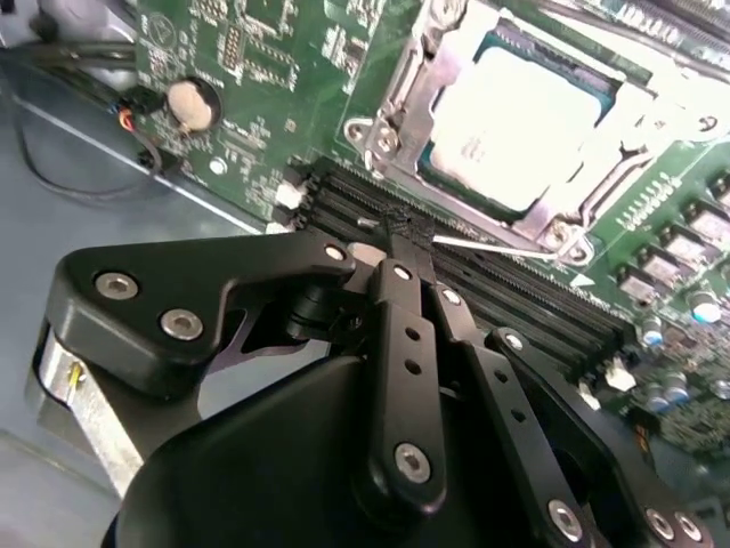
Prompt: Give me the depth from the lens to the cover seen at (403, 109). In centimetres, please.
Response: 15 cm.

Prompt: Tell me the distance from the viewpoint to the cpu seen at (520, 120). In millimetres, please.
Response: 139 mm.

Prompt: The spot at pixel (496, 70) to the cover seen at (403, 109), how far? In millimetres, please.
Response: 32 mm.

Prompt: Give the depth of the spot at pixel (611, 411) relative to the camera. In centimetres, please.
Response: 21 cm.

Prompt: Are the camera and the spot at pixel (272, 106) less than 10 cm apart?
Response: No.

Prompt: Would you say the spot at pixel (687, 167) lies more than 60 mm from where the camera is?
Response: Yes.

